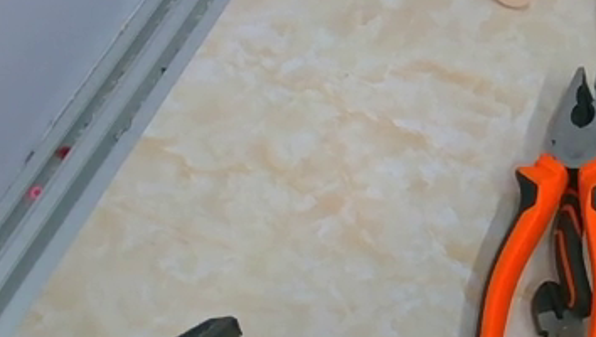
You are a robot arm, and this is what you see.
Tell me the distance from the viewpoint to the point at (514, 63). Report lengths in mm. 444 mm.
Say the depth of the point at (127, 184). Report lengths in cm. 42 cm.
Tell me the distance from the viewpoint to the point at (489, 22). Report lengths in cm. 46 cm.
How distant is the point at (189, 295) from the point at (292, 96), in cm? 13 cm.
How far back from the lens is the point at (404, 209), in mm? 402 mm.
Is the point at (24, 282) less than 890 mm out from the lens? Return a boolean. True
